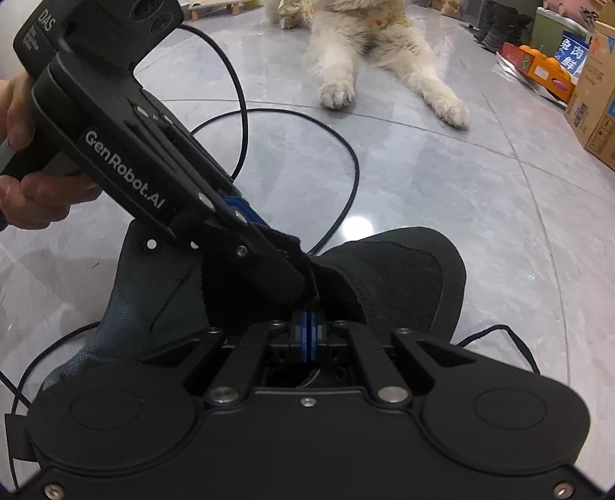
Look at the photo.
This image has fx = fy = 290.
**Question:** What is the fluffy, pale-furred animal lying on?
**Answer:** the shiny tiled floor

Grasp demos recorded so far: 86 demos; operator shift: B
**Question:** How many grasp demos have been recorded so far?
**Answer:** 86 demos

**Question:** Compare the depth of the shoe near (404, 277) and the surface at (360, 356); which is closer to the camera?
**Answer:** The surface at (360, 356).

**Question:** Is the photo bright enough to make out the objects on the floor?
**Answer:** Yes, the scene is lit well enough to see the objects on the floor.

**Question:** what depth is the surface at (517, 384) at
**Answer:** 4.9 cm.

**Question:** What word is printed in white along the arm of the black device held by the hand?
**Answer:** It says GenRobot.AI.

**Question:** Given 66 cm, is the surface at (425, 98) nearer the camera than that?
**Answer:** Yes.

**Question:** Need the farther of the surface at (505, 321) and the surface at (207, 264) from the camera.
**Answer:** The surface at (505, 321).

